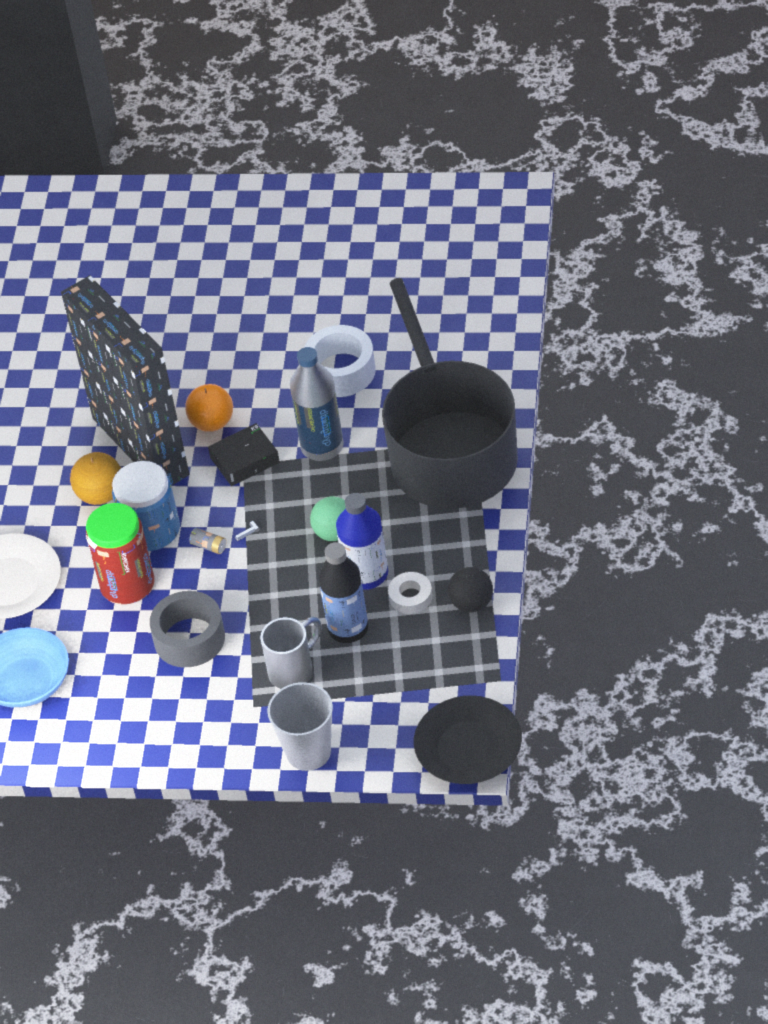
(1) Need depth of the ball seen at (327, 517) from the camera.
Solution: About 457 centimeters.
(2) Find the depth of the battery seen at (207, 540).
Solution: It's roughly 461 centimeters from the lens.
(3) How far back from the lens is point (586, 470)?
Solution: It's 548 centimeters away.
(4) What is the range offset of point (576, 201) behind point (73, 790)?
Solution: Point (576, 201) is 154 centimeters farther back.
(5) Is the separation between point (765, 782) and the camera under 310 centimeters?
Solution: no
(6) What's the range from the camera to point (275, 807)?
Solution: It's about 508 centimeters away.
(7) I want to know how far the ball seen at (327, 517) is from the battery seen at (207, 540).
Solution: Around 19 centimeters.
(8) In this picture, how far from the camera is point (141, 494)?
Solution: Depth: 456 centimeters.
